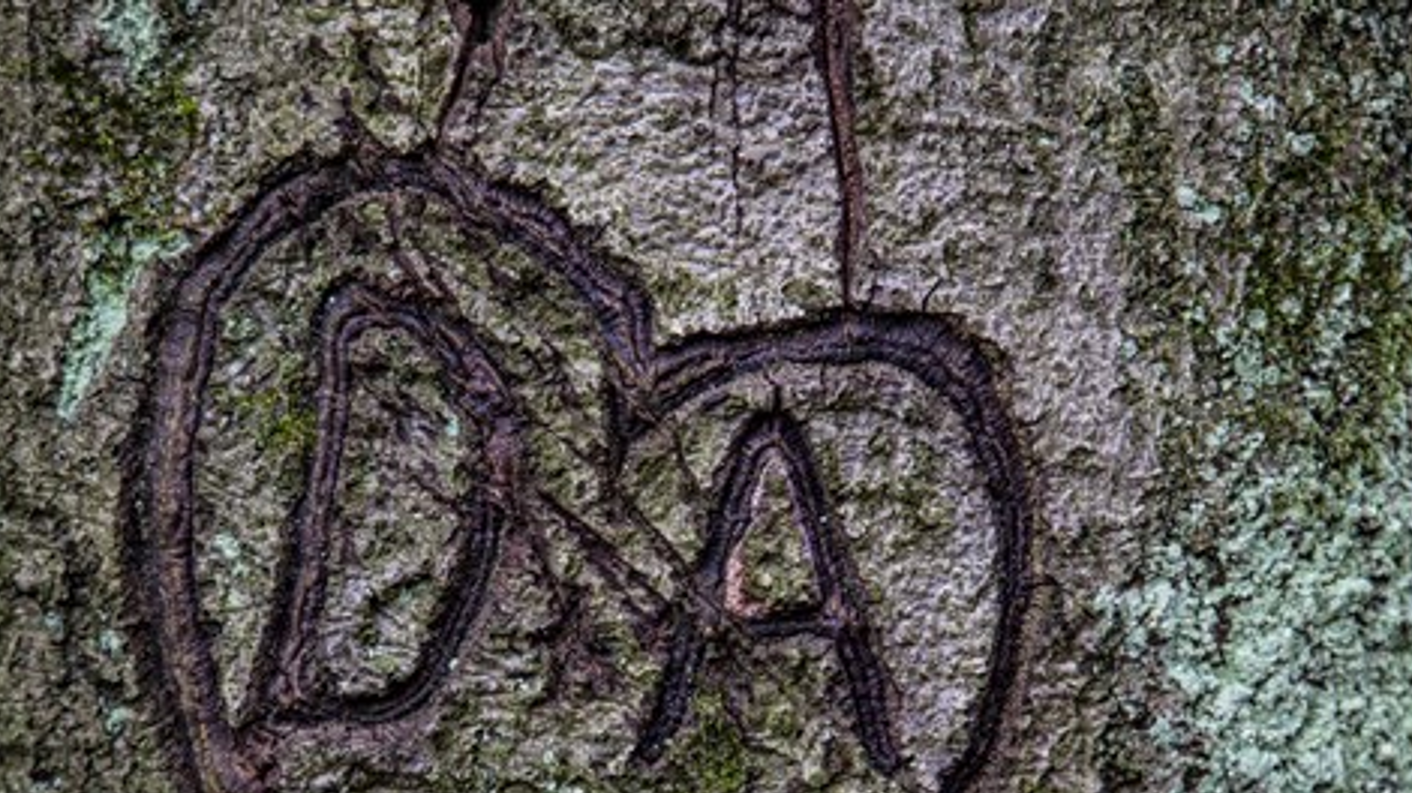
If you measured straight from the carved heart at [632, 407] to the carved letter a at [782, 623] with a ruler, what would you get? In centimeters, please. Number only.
5.6
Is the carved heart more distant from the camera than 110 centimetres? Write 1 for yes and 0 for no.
0
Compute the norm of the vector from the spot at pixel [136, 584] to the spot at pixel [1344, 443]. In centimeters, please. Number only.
26.0
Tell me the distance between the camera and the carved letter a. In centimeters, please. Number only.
52.4
